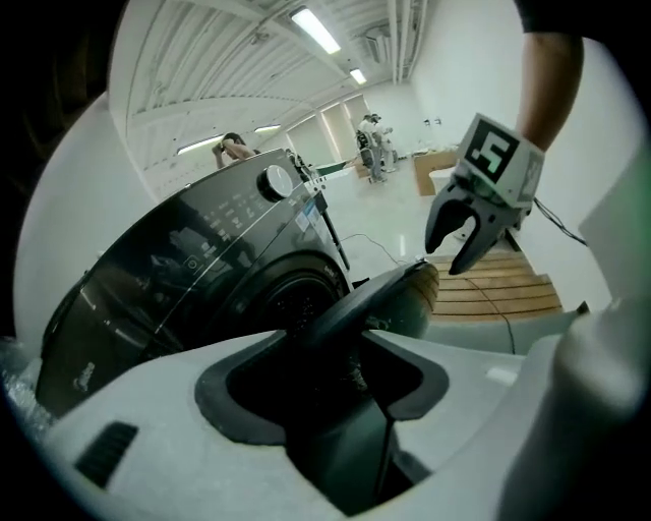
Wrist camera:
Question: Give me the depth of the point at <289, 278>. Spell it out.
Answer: thirty centimetres

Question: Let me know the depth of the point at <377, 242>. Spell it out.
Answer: one hundred seventy-five centimetres

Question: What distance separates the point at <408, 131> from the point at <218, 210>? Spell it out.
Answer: five hundred fourteen centimetres

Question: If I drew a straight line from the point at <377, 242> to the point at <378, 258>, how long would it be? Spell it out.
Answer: twenty-nine centimetres

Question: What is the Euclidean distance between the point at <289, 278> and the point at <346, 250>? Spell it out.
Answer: one hundred sixty-one centimetres

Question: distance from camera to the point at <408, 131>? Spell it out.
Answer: three hundred twenty-one centimetres

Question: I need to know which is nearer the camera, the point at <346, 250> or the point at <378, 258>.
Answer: the point at <378, 258>

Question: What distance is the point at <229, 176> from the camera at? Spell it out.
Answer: nineteen centimetres

